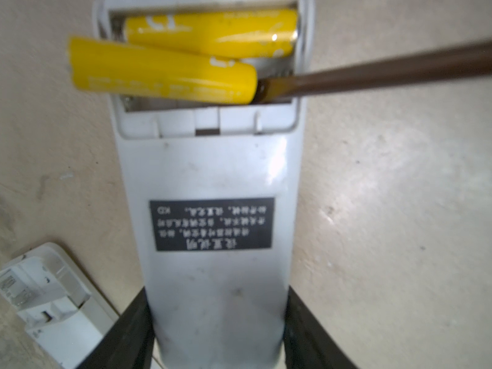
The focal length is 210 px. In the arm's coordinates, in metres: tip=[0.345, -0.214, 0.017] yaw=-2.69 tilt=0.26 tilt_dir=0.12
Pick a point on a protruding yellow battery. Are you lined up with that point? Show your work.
Protruding yellow battery: at (259, 33)
Spot straight below the gripper: (215, 297)
Gap right in the image ≈ 0.014 m
Gap up in the image ≈ 0.093 m
Image right, in the arm's axes = (cos(yaw), sin(yaw)) = (cos(-2.69), sin(-2.69)) = (-0.900, -0.436)
Image up, in the arm's axes = (-sin(yaw), cos(yaw)) = (0.436, -0.900)
Move = gap right × image right + gap up × image up = 0.014 × (-0.900, -0.436) + 0.093 × (0.436, -0.900) = (0.028, -0.090) m
New position = tip + move = (0.345, -0.214) + (0.028, -0.090) = (0.373, -0.304) m
Length of the move = √(0.028² + (-0.090)²) = 0.094 m
Lined up (within 0.02 m)? 0.094 ≥ 0.02, so no
